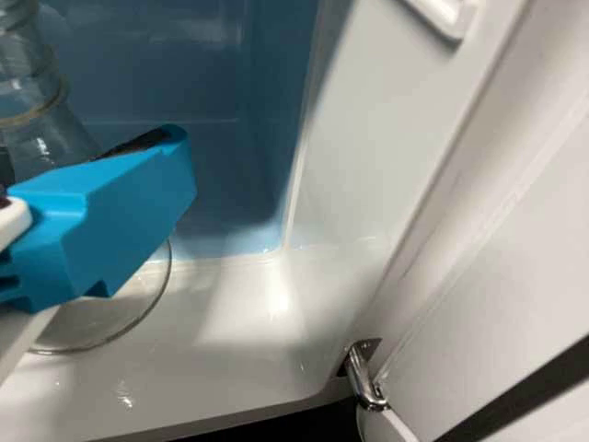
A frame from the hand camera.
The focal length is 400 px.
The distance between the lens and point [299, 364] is nineteen centimetres.
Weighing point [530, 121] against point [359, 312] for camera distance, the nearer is point [530, 121].
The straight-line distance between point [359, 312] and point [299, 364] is seven centimetres.
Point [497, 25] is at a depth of seven centimetres.
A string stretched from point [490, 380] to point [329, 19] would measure thirteen centimetres.
